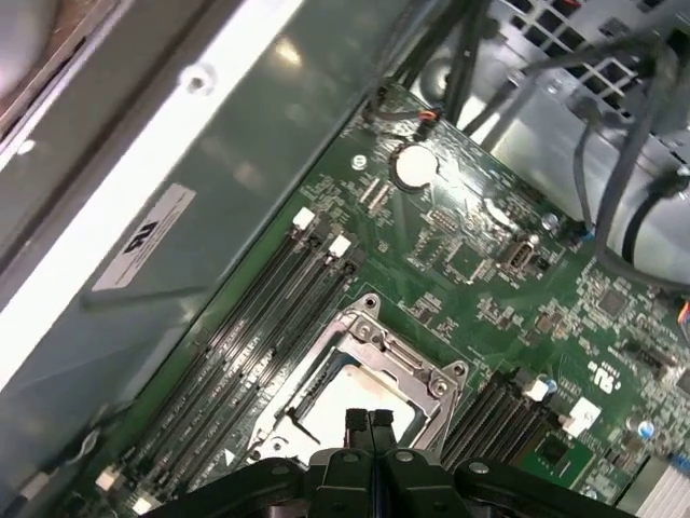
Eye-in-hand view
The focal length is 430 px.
Q1. Depth reading at the cpu cover at pixel column 401, row 354?
A1. About 20.6 cm

Q2. ok so point column 446, row 32 and point column 162, row 117, which one is further away from the camera in this shot
A2. Point column 446, row 32

Q3. Please compare point column 114, row 231 and the green motherboard at pixel column 485, row 281 and say which is nearer to the camera.
A3. Point column 114, row 231

